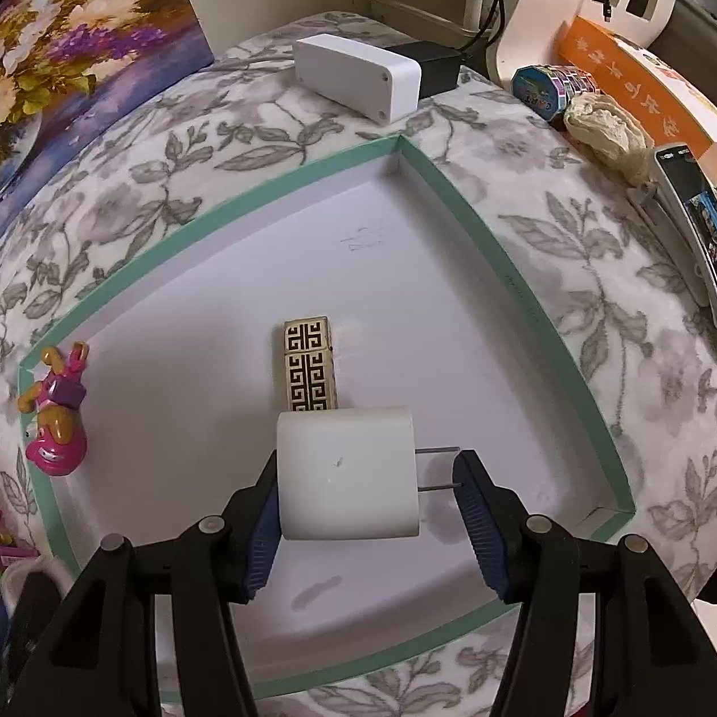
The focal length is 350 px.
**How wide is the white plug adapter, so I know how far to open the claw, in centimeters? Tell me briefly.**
4.1 cm wide.

